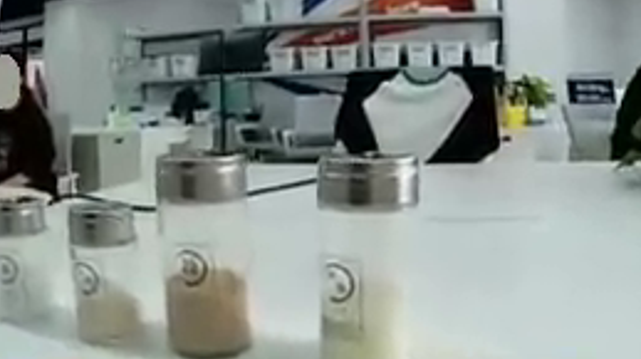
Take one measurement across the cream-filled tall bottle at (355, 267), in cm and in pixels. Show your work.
Physical size: about 4.4 cm
Edges: (321, 265), (405, 271)
Size in the image = sqrt((405 - 321)^2 + (271 - 265)^2) = 84 px
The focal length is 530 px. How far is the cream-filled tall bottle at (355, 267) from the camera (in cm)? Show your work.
Depth = focal length * physical size / size in the image = 530 * 4.4 / 84 = 27.8 cm
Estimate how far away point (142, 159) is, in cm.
364.1
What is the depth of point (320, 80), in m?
5.402
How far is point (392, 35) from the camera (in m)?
5.200
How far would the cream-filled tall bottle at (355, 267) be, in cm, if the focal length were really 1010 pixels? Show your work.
Depth = focal length * physical size / size in the image = 1010 * 4.4 / 84 = 52.9 cm
